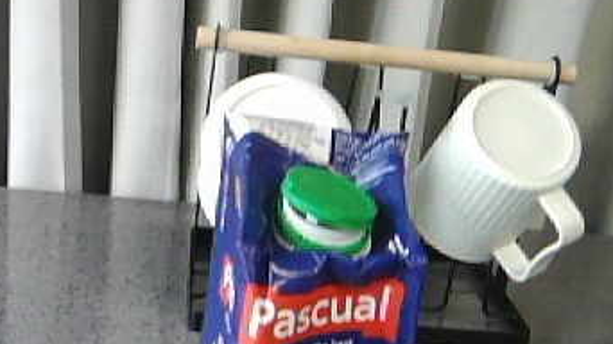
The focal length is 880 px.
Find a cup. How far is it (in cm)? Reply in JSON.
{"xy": [504, 156], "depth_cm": 50.4}
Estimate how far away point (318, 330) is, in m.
0.261
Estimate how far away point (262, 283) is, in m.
0.250
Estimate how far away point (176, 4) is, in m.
0.684
